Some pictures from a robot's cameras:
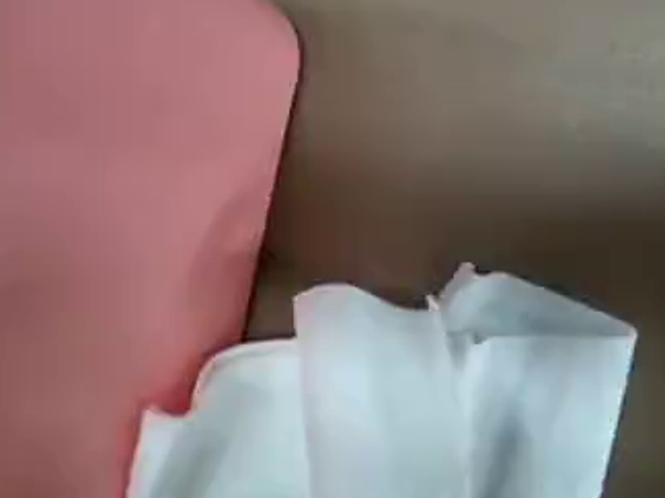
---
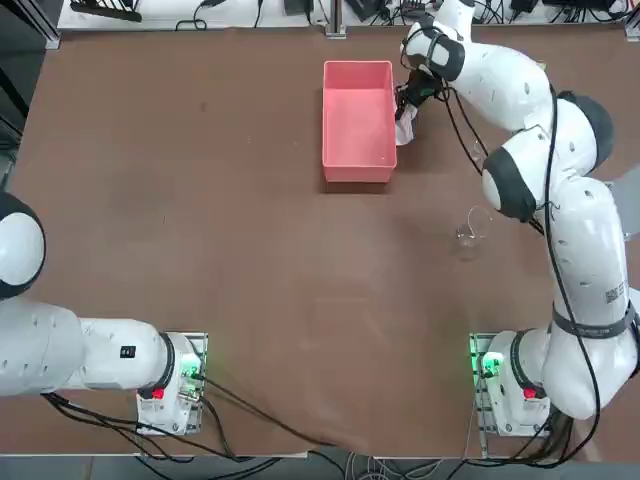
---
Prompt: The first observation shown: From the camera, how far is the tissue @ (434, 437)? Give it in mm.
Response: 144 mm

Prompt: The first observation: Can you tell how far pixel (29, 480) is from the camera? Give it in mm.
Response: 119 mm

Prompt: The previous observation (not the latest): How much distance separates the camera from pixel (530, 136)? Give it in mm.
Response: 154 mm

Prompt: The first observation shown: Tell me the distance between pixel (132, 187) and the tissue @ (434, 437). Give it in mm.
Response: 68 mm

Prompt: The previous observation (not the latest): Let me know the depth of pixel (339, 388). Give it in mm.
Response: 146 mm

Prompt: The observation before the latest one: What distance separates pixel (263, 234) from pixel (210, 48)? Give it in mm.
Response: 51 mm

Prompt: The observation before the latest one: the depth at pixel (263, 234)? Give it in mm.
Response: 180 mm

